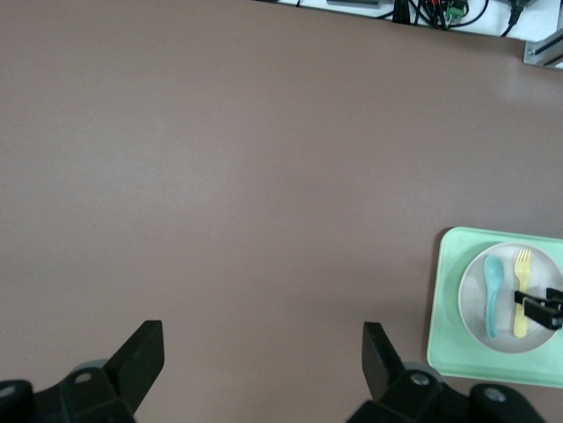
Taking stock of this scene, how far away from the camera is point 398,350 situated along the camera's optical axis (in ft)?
1.998

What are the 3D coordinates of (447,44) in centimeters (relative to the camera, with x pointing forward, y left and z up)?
(62.0, -29.9, 31.3)

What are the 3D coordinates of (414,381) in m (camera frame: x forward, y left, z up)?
(0.103, -0.040, -0.050)

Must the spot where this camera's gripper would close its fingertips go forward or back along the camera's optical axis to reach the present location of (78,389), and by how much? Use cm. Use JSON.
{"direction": "back", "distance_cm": 6.5}

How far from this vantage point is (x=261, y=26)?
1.986 ft

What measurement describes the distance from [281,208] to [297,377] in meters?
0.300

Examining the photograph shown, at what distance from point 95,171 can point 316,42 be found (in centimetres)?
45.2

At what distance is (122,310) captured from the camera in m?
0.588

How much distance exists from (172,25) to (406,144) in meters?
0.468

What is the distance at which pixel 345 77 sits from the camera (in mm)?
611

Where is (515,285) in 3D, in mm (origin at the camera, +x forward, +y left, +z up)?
(607, -414, -127)

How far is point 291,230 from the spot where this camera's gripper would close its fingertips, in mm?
441

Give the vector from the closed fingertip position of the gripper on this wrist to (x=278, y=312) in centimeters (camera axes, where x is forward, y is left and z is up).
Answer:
(43.6, 0.0, -10.8)

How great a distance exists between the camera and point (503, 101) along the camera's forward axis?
624 millimetres

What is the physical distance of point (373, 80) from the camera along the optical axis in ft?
2.013

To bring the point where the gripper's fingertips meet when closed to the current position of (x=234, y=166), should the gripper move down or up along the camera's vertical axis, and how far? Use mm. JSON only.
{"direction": "up", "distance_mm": 149}

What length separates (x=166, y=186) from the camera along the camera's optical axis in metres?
0.595

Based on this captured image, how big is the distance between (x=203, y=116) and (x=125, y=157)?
0.154m

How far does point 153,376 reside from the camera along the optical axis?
0.143 m

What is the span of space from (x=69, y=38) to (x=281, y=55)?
37.2 cm

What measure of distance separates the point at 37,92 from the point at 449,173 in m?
0.744

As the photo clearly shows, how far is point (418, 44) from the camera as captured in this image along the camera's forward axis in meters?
0.618
